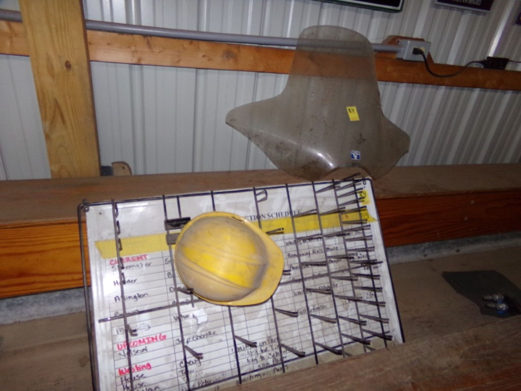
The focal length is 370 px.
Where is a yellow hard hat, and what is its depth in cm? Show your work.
Position in the image: (228, 259)
Edges: (177, 239), (278, 281)
Apparent size = √((278 − 177)² + (281 − 239)²) = 109 px
Real size ≈ 28.0 cm
Depth = focal length × real size / apparent size = 370 × 28.0 / 109 = 95.0 cm
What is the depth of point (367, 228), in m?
1.299
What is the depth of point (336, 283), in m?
1.245
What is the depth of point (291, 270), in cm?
118.3
